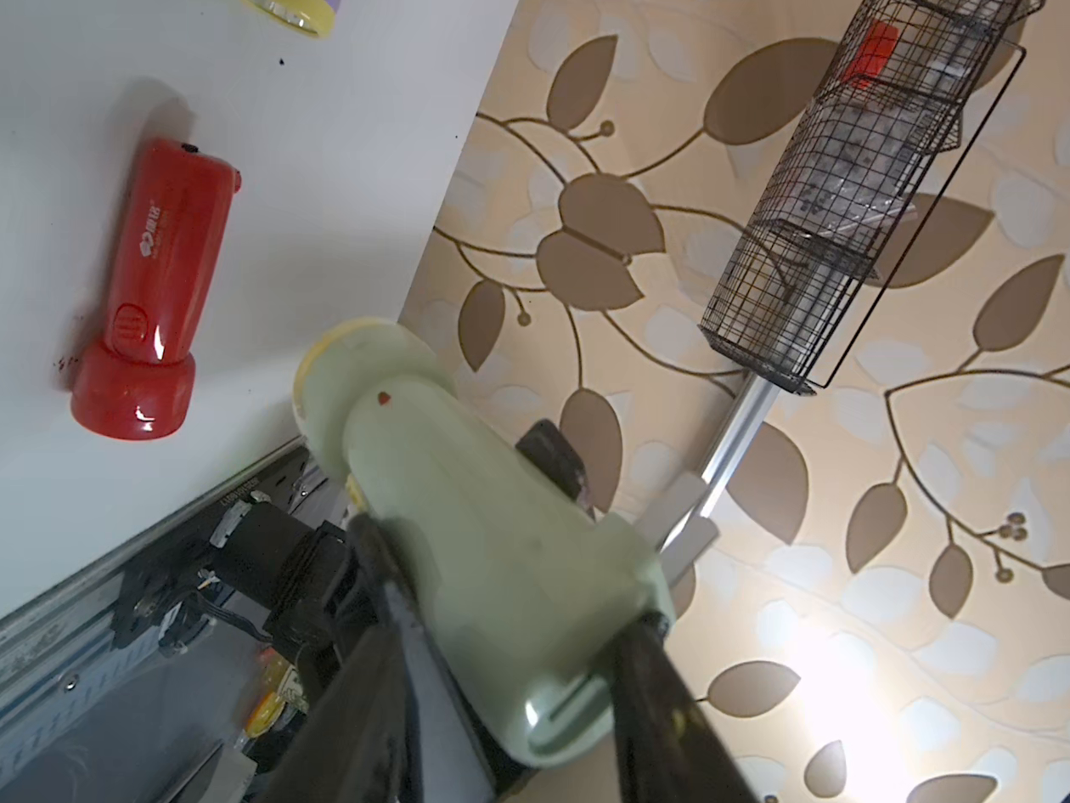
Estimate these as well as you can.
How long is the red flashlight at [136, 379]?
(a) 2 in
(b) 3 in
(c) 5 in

(c) 5 in

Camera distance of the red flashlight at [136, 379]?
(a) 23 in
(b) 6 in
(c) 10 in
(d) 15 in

(c) 10 in

